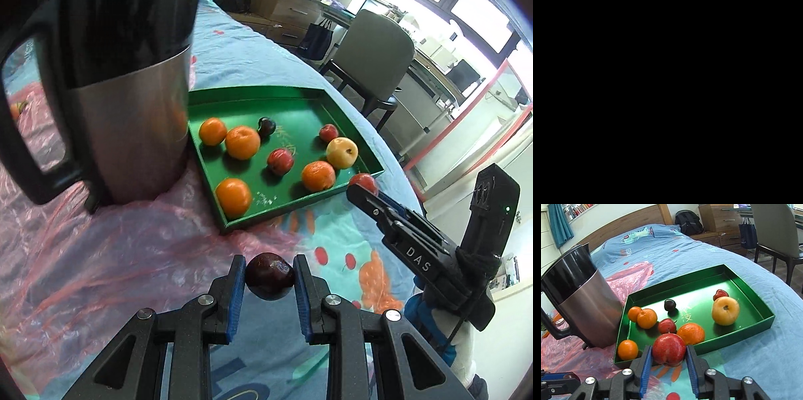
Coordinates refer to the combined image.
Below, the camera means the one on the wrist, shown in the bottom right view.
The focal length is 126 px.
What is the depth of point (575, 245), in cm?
130.3
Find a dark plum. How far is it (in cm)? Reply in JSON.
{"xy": [669, 304], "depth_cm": 28.0}
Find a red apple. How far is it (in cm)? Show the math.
Position in the image: (668, 351)
Edges: (652, 346), (685, 352)
Span in pixels = sqrt((685 - 652)^2 + (352 - 346)^2) = 34 px
Real span: about 3.1 cm
Distance from the camera = focal length * real span / span in pixels = 126 * 3.1 / 34 = 11.5 cm
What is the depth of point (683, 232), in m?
1.365
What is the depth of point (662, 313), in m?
0.295
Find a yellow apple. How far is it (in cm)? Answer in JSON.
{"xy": [725, 310], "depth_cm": 19.5}
